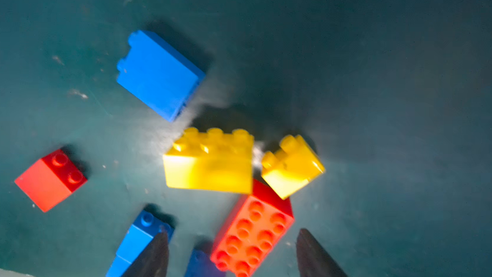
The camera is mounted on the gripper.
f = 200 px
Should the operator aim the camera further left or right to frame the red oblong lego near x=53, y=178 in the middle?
left
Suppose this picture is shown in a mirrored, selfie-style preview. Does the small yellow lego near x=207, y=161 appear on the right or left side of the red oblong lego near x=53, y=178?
left
